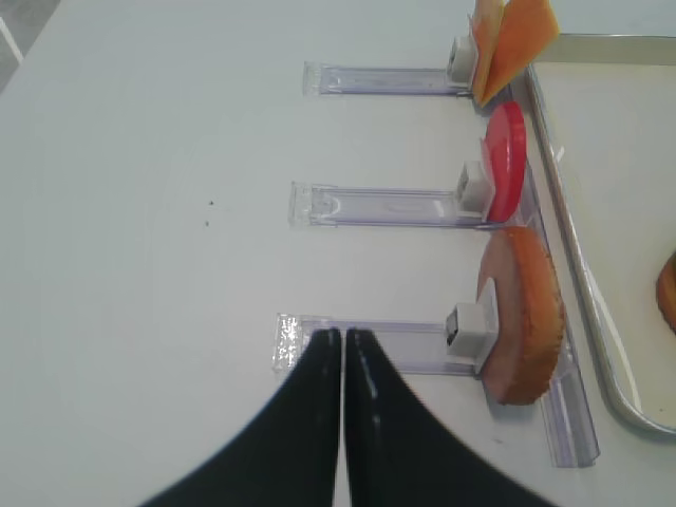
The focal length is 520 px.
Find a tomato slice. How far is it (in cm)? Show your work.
Position in the image: (505, 132)
Opposite edges: (504, 103), (508, 219)
Span in the image = sqrt((508 - 504)^2 + (219 - 103)^2) = 116 px
True span: about 7.6 cm
Depth = focal length * true span / span in the image = 520 * 7.6 / 116 = 34.1 cm
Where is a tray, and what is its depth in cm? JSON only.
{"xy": [602, 90], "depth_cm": 45.0}
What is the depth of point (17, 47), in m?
1.973
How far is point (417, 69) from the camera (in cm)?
48.2
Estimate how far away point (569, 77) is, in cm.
46.2
